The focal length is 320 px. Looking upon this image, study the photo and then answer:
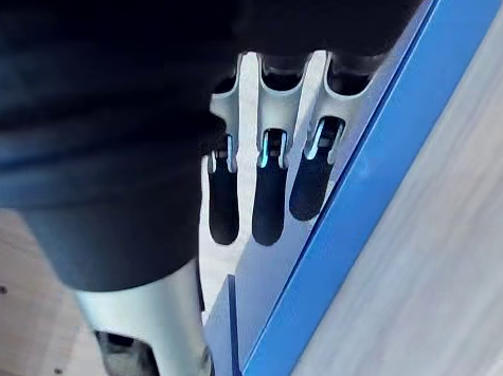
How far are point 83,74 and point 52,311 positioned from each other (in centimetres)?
52.3

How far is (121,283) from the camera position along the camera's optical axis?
0.212 ft

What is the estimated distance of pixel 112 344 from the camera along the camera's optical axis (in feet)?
0.23

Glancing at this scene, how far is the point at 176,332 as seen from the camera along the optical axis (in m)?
0.07

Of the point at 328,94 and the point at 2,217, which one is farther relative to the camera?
the point at 2,217

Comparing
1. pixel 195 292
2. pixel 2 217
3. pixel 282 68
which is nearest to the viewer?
pixel 195 292

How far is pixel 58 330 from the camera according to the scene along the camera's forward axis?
446 millimetres

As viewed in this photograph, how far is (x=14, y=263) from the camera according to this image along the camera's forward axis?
16.47 inches

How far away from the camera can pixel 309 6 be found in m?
0.07

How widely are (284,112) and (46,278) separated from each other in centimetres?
47.1

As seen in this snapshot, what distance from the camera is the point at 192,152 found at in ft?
0.21

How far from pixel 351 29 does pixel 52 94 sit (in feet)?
0.22

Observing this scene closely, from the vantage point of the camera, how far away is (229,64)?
0.06 meters

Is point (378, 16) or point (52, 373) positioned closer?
point (378, 16)

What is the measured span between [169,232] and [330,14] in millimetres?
59

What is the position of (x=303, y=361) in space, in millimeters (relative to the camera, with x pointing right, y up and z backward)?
(46, -153, -271)

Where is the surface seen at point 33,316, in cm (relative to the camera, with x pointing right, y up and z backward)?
(-32.9, -19.3, -43.6)
